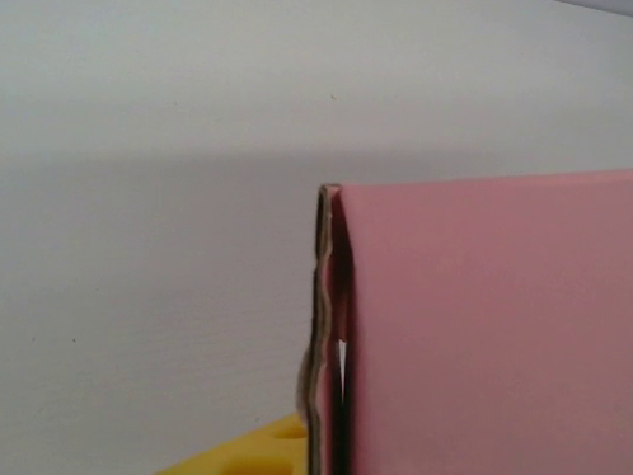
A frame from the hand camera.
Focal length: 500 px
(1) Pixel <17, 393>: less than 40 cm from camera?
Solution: Yes.
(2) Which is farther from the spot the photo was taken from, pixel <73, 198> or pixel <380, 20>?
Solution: pixel <380, 20>
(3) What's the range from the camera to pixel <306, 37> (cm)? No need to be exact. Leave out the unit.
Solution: 35
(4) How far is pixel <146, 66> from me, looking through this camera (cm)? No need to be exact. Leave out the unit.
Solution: 29
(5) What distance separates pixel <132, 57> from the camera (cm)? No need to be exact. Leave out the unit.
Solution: 29
